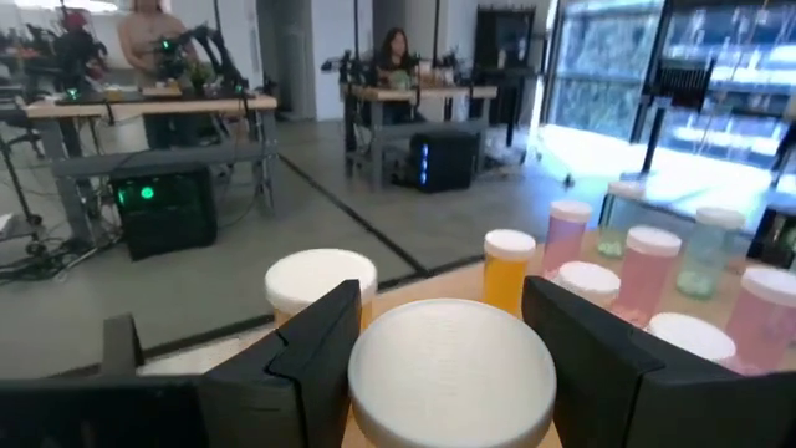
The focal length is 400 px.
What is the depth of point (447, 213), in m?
2.924
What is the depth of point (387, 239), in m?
2.488
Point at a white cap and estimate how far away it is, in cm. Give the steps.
Pixel: (450, 372)
Endpoints: (347, 372), (555, 372)
Size in the image = 555 - 347 = 208 px
Actual size ~ 4.4 cm
Depth = focal length * actual size / size in the image = 400 * 4.4 / 208 = 8.5 cm
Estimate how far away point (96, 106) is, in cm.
216.1
